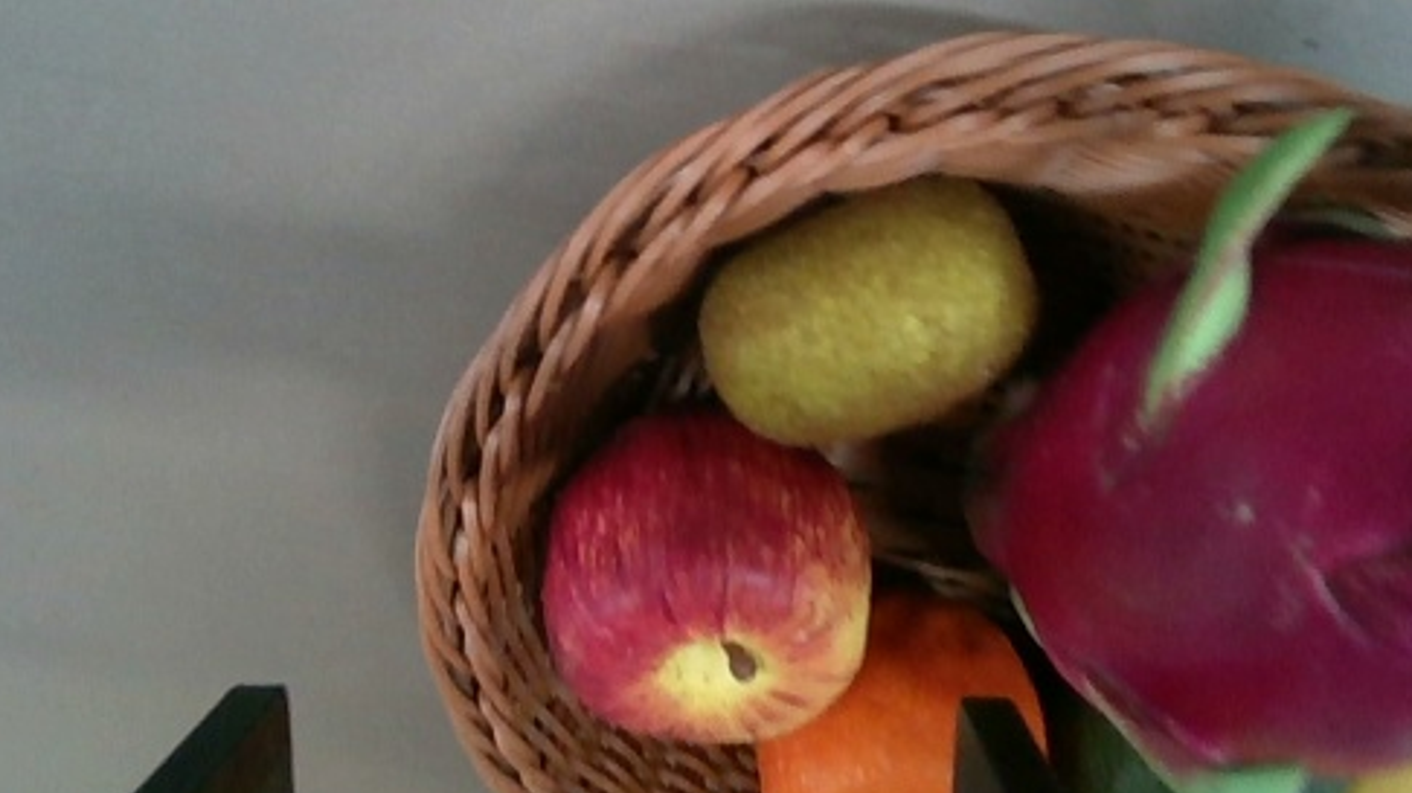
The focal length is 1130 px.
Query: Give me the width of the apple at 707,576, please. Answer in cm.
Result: 6.7cm
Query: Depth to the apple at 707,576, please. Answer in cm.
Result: 21.8cm
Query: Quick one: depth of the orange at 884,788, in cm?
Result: 24.4cm
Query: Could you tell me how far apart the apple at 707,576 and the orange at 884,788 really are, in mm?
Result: 70mm
